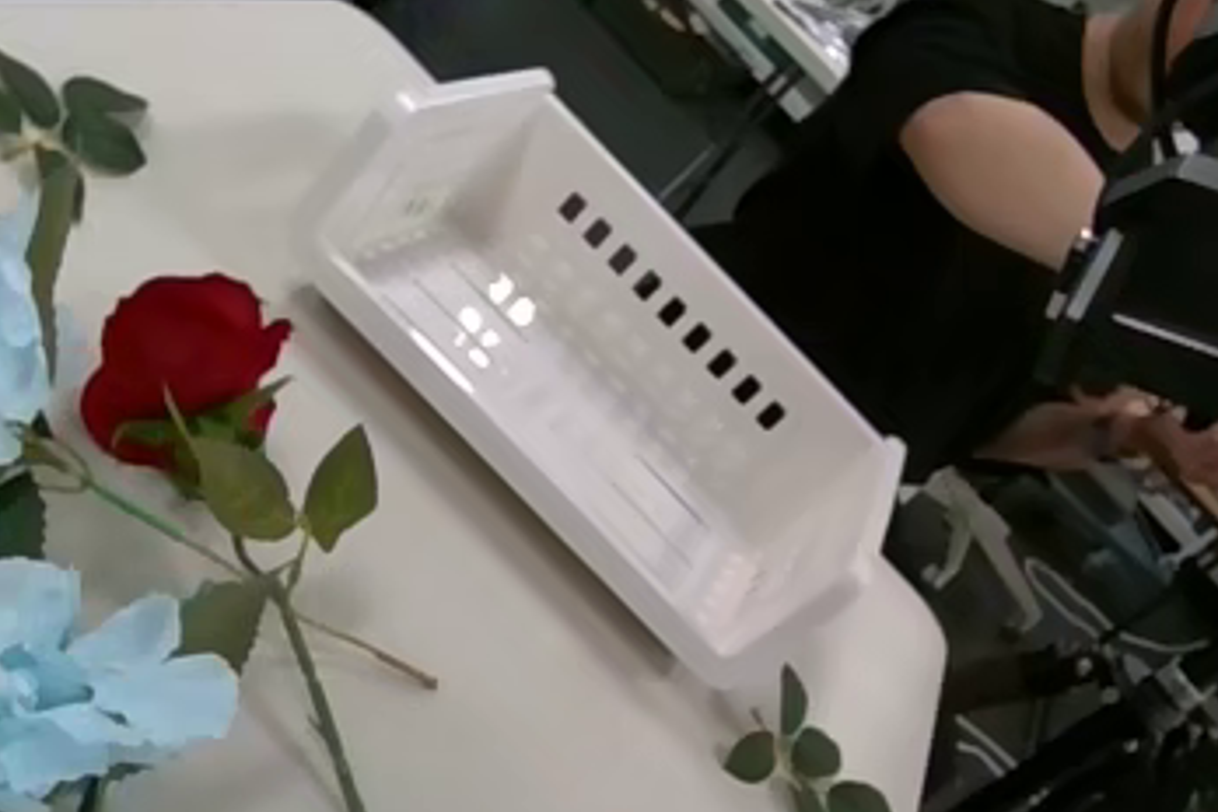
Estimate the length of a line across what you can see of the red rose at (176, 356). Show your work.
True span ≈ 9.0 cm
Edge pixels: (95, 438), (246, 287)
Span in the image = sqrt((246 - 95)^2 + (438 - 287)^2) = 214 px
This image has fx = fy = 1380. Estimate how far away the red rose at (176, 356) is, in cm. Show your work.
Depth = focal length * true span / span in the image = 1380 * 9.0 / 214 = 58.0 cm
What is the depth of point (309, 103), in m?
0.952
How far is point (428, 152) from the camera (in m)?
0.809
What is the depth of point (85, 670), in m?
0.365
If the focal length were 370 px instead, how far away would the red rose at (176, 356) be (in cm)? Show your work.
Depth = focal length * true span / span in the image = 370 * 9.0 / 214 = 15.6 cm
